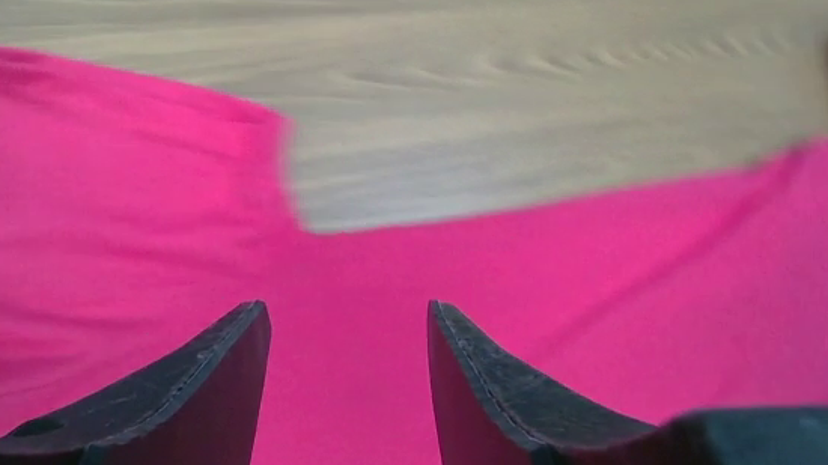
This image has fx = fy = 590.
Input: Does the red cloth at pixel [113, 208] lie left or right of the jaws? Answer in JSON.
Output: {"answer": "left"}
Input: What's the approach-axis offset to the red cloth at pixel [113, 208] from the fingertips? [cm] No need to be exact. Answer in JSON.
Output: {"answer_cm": 12}
